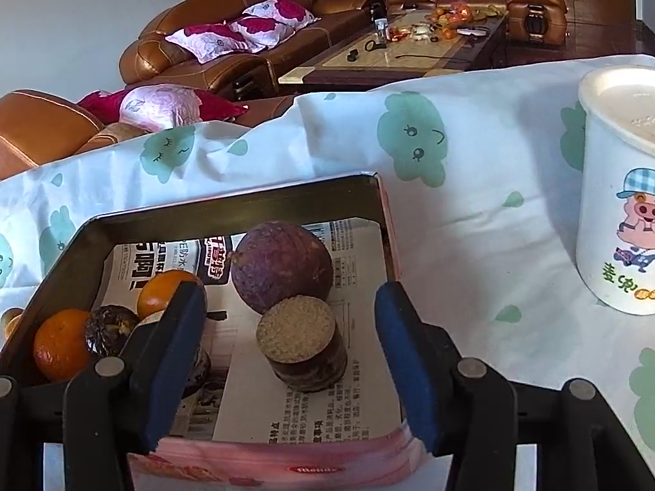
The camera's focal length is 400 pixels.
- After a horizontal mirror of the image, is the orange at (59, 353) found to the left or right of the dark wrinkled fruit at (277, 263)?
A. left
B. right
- B
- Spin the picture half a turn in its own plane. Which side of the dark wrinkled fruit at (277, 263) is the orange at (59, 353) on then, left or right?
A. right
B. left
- A
